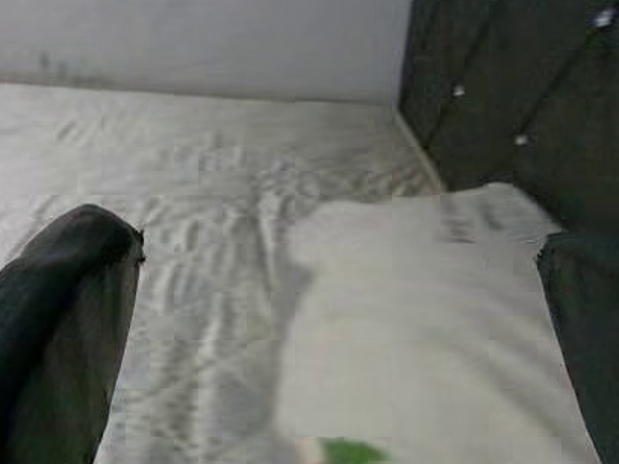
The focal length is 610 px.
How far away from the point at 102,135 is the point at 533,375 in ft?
3.267

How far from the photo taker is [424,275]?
1.725 ft

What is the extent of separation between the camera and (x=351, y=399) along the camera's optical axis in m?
0.439

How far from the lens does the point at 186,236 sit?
2.874ft

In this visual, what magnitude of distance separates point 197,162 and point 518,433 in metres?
0.838

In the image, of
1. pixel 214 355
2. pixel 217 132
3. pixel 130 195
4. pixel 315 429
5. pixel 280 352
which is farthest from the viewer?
pixel 217 132

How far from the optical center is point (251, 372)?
650 millimetres

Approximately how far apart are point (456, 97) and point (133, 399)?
0.724m

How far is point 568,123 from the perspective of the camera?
680 millimetres

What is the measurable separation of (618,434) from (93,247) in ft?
0.245

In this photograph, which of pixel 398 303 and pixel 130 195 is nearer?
pixel 398 303

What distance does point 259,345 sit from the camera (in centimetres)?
69.0

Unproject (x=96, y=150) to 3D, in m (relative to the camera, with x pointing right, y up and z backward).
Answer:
(-0.394, 0.151, -1.121)

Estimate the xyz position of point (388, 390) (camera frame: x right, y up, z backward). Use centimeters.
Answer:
(5.4, -11.0, -43.1)

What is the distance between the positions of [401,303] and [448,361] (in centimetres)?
7.6

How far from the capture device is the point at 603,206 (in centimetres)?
61.1

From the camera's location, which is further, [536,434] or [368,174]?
[368,174]

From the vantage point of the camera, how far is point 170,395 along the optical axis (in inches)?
23.98

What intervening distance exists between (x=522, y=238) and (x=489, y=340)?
187mm

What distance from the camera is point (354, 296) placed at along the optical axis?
52.7 cm

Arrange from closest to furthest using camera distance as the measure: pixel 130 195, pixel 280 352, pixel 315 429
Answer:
1. pixel 315 429
2. pixel 280 352
3. pixel 130 195

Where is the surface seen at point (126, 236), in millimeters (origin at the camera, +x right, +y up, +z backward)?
(-28, -1, -94)
